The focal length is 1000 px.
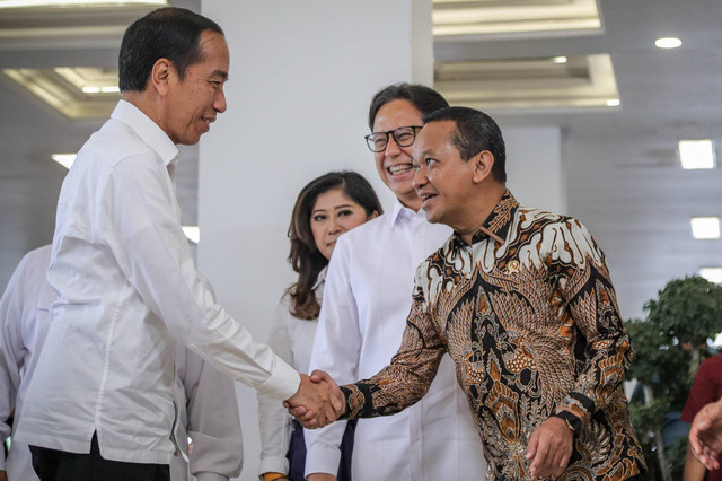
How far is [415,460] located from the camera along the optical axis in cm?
253

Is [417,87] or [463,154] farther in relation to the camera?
[417,87]

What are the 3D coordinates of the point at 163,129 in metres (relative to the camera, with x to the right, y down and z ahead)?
(-0.45, -0.25, 2.25)

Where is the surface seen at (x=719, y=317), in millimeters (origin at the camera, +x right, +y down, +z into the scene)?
(1552, 335, 4336)

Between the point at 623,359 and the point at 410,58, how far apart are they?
1.83 metres

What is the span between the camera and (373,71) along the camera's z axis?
11.9 ft

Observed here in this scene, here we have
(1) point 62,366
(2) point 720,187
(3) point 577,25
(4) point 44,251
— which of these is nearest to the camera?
(1) point 62,366

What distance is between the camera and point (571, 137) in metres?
8.63

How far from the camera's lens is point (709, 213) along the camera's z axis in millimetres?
11414

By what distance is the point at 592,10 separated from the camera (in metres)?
5.94

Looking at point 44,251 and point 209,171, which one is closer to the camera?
point 44,251

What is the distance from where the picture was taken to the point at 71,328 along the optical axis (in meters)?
2.01

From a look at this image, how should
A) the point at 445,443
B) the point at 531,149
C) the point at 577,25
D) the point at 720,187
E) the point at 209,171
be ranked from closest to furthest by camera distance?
the point at 445,443, the point at 209,171, the point at 577,25, the point at 531,149, the point at 720,187

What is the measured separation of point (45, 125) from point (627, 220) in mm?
6712

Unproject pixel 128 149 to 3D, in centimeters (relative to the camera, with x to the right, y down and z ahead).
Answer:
(-48, -19, 208)

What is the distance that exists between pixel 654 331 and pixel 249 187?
203cm

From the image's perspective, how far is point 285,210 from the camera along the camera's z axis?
361 cm

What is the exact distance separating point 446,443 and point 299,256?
3.32 feet

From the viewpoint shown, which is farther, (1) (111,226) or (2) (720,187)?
(2) (720,187)

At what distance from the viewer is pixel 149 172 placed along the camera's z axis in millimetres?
2068

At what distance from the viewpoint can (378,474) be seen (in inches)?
101

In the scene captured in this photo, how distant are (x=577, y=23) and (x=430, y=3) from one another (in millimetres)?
2506

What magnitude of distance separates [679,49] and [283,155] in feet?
12.5
